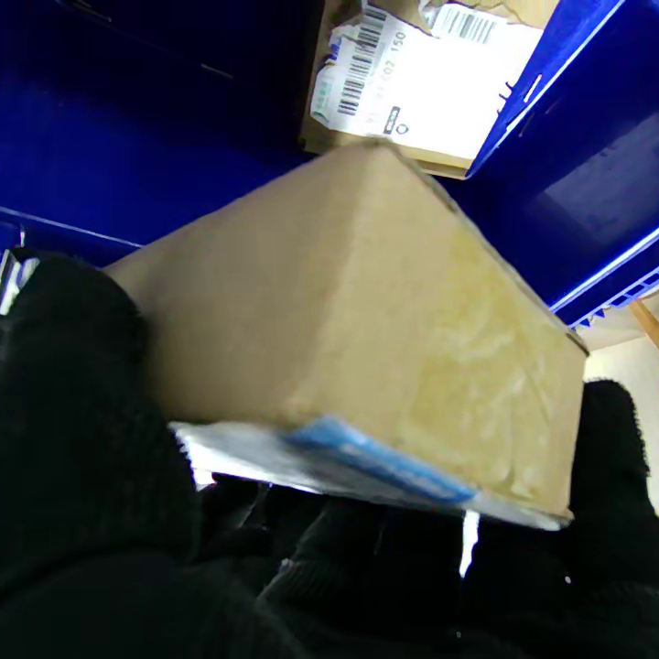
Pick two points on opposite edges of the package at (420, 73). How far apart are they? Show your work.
Real size ≈ 9.9 cm
Edge pixels: (315, 55), (508, 89)
Size in pixels = √((508 - 315)² + (89 - 55)²) = 196 px
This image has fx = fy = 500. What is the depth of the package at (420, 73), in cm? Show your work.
Depth = focal length × real size / size in pixels = 500 × 9.9 / 196 = 25.3 cm
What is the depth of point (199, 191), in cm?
23.1
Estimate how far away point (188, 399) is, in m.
0.07
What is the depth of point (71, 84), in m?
0.22
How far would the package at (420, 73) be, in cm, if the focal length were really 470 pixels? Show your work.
Depth = focal length × real size / size in pixels = 470 × 9.9 / 196 = 23.7 cm
